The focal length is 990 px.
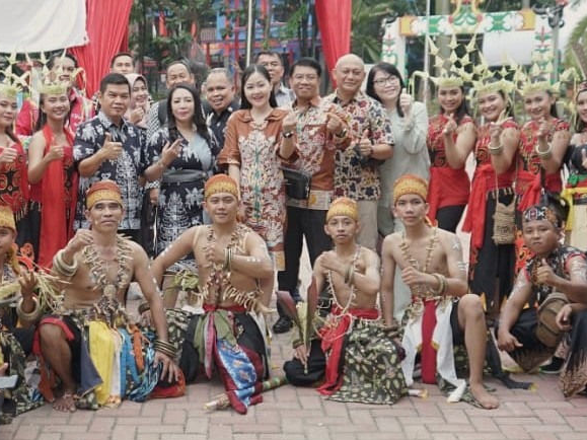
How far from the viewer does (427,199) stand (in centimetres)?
648

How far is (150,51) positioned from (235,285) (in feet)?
74.4

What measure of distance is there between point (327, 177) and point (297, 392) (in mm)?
1632

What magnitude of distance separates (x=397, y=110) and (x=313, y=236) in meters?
1.08

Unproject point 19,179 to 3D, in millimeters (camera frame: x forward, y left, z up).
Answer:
(6228, 1752, 257)

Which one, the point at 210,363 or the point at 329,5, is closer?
the point at 210,363

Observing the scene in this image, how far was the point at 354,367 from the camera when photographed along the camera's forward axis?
5586 millimetres

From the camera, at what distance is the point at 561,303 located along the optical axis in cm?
587

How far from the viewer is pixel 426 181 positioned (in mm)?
6608

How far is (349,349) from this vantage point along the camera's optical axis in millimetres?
5614

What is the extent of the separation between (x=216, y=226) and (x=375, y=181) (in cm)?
141

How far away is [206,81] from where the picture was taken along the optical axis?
6.94 meters

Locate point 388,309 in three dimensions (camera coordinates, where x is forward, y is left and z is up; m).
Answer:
(5.80, -0.54, -0.51)

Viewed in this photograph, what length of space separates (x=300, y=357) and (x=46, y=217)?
1.99m

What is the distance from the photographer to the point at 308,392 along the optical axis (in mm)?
5701

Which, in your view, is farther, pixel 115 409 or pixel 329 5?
pixel 329 5

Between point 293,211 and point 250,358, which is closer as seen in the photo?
point 250,358

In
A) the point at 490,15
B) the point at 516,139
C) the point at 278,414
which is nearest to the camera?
the point at 278,414

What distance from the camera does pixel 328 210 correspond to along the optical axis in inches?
239

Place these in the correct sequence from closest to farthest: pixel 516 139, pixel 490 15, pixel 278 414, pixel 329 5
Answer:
pixel 278 414 < pixel 516 139 < pixel 329 5 < pixel 490 15

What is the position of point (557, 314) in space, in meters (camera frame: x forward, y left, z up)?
(5.85, -1.48, -0.54)

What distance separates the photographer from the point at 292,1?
30793 mm

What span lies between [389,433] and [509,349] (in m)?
1.20
